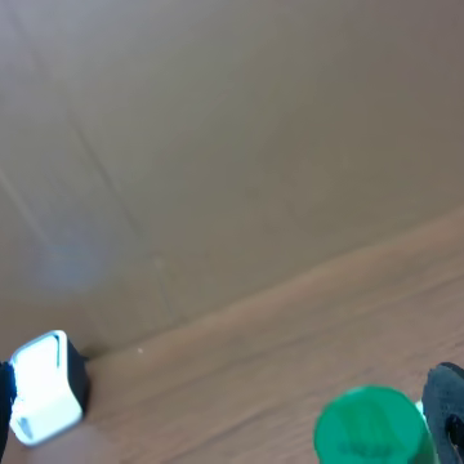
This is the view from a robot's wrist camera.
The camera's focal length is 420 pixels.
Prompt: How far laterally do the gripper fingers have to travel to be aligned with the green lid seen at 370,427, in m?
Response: 0.083m to the right.

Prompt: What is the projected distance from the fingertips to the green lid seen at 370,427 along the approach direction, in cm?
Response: 10.3cm.

